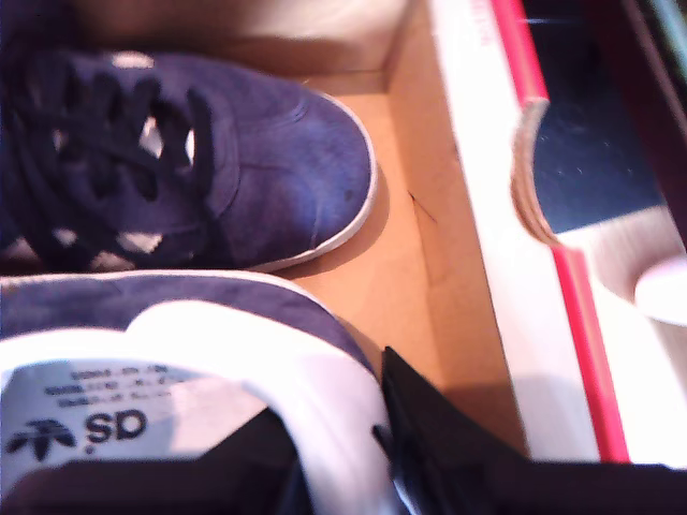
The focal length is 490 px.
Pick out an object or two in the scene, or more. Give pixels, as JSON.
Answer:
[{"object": "notched wall", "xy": [472, 215]}]

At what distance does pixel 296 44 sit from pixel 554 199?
156 mm

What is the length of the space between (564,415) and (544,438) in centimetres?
1.3

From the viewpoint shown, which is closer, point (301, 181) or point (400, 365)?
point (400, 365)

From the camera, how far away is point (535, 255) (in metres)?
0.149

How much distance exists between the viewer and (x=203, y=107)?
0.173m

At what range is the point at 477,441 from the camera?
0.084m

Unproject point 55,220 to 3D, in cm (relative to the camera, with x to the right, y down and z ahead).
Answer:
(-8.7, -1.1, 14.5)

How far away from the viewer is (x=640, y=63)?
16.0 centimetres

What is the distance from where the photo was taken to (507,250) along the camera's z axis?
163 millimetres

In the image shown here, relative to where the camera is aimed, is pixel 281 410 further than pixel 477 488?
Yes

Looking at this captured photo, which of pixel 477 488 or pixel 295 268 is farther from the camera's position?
pixel 295 268

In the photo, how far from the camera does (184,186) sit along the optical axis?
162 mm

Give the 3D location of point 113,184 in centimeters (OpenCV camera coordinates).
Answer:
(-7.3, -2.3, 15.1)

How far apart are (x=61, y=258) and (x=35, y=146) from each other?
3.3cm

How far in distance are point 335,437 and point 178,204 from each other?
0.102 m

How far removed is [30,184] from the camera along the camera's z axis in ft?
0.463

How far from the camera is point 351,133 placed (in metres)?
0.202
